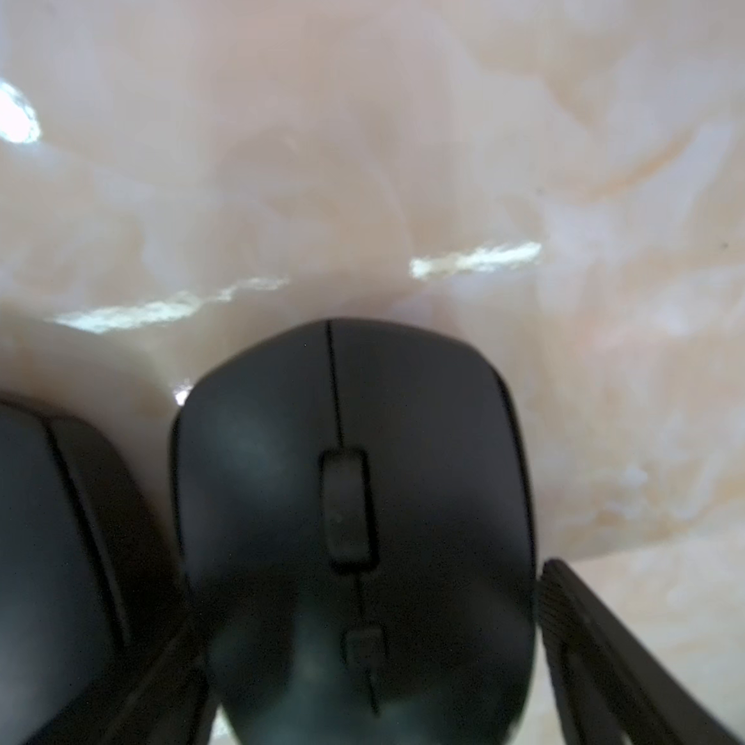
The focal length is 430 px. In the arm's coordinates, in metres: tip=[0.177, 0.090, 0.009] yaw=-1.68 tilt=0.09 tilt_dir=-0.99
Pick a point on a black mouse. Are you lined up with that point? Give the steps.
Black mouse: pixel (356, 658)
Going straight down, the gripper lands at: (389, 574)
Offset right in the image ≈ -0.007 m
Offset up in the image ≈ 0.019 m (as if seen from straight overhead; perspective puts the point's pixel below the landing spot)
Image right, in the arm's axes = (cos(yaw), sin(yaw)) = (cos(-1.68), sin(-1.68)) = (-0.109, -0.994)
Image up, in the arm's axes = (-sin(yaw), cos(yaw)) = (0.994, -0.109)
Move = offset right · image right + offset up · image up = -0.007 · (-0.109, -0.994) + 0.019 · (0.994, -0.109) = (0.020, 0.005) m
New position = tip + move = (0.177, 0.090) + (0.020, 0.005) = (0.197, 0.095) m
Length of the move = √(0.020² + 0.005²) = 0.021 m
Lined up (within 0.02 m)? 0.021 ≥ 0.02, so no
